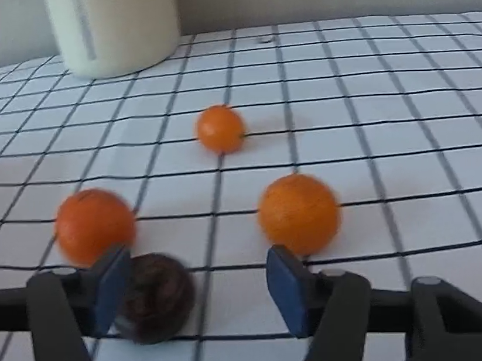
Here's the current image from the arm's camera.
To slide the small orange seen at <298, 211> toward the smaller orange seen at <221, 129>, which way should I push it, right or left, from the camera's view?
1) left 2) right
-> 1
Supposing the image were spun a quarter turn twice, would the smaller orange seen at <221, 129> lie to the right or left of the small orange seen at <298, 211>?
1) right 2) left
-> 1
